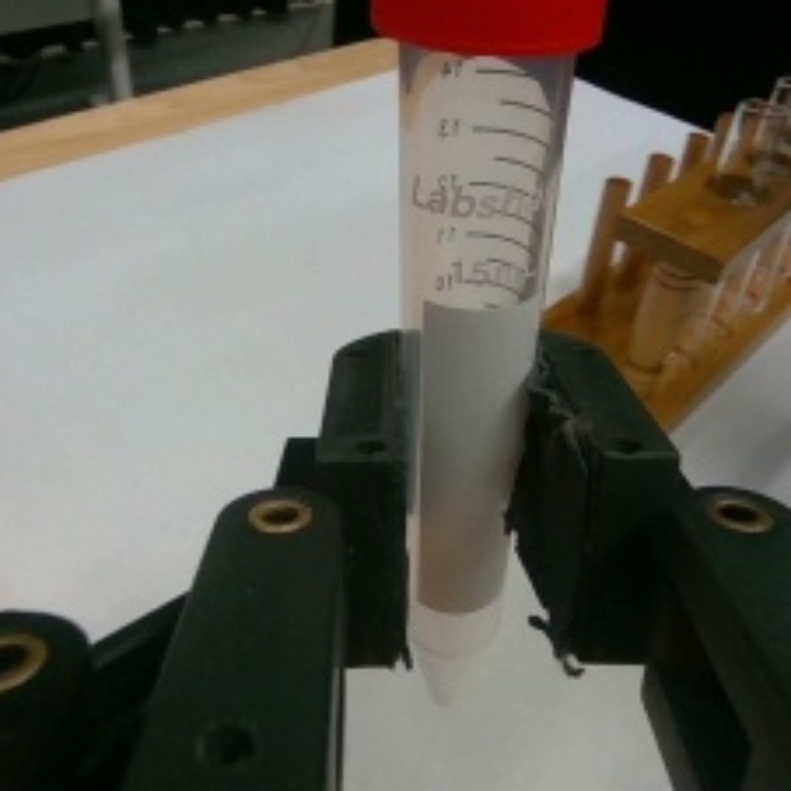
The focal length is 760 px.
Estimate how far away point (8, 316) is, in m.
0.301
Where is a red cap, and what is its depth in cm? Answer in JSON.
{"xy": [460, 1], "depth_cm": 5.9}
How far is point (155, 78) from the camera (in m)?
2.031
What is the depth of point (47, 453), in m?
0.251
